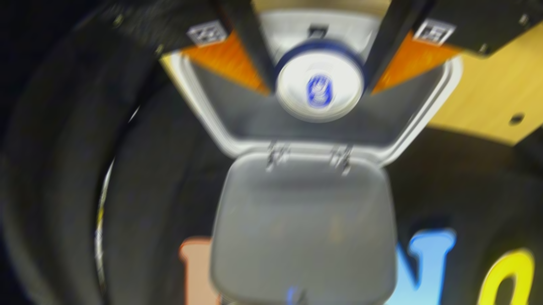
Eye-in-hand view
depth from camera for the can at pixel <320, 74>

5.1 inches.

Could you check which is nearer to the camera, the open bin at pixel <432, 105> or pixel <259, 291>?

The open bin at pixel <432, 105>.

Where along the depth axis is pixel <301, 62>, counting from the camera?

5.0 inches.

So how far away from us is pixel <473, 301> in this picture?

8.1 inches.

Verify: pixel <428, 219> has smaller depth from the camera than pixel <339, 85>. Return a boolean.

False

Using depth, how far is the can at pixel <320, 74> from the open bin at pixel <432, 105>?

3.9 inches.

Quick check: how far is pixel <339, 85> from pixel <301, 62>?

1.2 inches.

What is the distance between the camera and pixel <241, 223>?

8.3 inches.

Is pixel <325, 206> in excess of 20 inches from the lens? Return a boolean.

False

